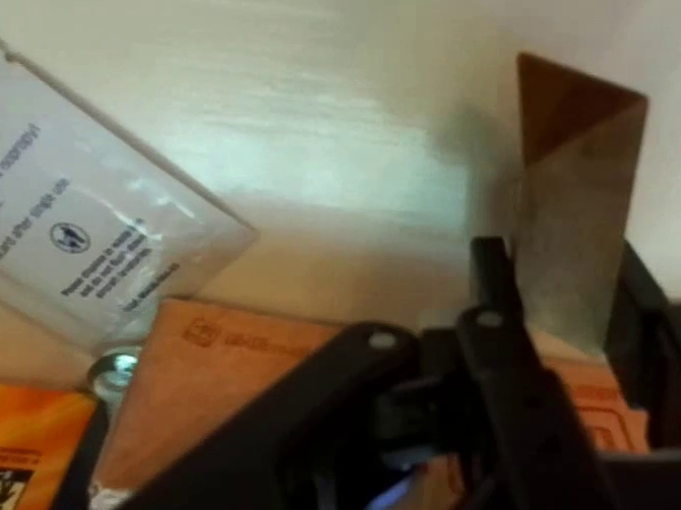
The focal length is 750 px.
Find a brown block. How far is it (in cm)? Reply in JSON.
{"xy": [577, 196], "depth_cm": 13.4}
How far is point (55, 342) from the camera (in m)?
0.20
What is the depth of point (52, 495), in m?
0.18
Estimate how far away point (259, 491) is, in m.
0.09
